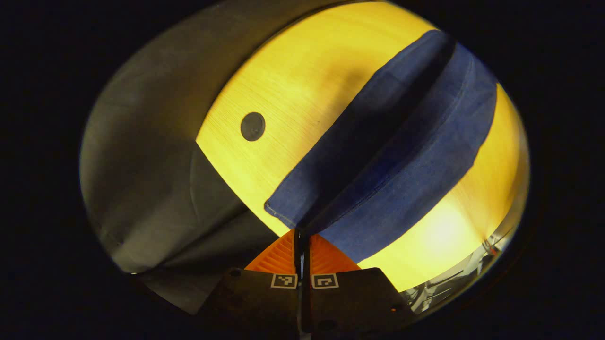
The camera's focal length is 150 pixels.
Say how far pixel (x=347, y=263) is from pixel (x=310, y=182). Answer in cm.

~13.6 cm.

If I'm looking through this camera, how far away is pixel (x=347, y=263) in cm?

~8.3 cm.

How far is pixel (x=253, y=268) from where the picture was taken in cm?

~7.5 cm.

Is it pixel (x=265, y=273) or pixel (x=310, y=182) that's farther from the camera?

Pixel (x=310, y=182).

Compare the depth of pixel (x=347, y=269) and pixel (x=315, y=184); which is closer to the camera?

Pixel (x=347, y=269).

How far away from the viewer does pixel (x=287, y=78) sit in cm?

~18.0 cm.

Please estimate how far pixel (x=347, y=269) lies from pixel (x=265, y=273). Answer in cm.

~5.1 cm.

